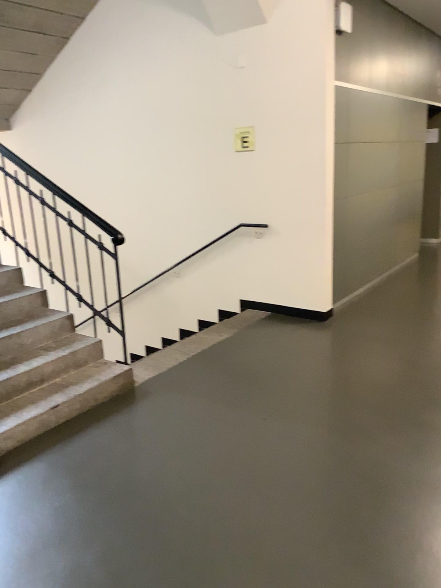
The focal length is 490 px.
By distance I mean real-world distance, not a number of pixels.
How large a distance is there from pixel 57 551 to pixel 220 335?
2.49 metres

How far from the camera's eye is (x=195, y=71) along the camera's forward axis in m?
4.77

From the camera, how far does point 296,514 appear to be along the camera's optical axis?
2.08 m

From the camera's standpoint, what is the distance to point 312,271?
4.50 m

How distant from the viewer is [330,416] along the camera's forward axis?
2875 millimetres

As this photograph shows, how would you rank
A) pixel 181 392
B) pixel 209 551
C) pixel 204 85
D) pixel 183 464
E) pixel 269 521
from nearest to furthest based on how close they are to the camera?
pixel 209 551 → pixel 269 521 → pixel 183 464 → pixel 181 392 → pixel 204 85

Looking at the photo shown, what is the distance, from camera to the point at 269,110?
4348 mm

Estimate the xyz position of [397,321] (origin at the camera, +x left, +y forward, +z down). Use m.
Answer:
(-1.60, 4.38, 0.31)

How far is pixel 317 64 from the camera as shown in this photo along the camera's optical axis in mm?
3998

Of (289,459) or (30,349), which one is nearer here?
(289,459)

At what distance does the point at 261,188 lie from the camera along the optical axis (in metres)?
4.59

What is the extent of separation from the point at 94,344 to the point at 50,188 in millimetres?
1152

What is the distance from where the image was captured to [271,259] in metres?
4.73

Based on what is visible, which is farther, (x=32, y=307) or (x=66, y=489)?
(x=32, y=307)

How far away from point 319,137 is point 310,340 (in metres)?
1.72

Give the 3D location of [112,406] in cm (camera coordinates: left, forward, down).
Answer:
(68, 312, 76)

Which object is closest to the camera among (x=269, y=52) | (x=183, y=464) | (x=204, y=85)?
(x=183, y=464)

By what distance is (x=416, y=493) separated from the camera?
2.19 meters

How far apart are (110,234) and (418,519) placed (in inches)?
93.5

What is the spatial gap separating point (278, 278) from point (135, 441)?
8.09 feet

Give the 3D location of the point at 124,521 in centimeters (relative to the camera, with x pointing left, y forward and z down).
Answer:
(41, 209, 100)

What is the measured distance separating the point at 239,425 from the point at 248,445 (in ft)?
0.72

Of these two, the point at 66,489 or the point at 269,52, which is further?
the point at 269,52
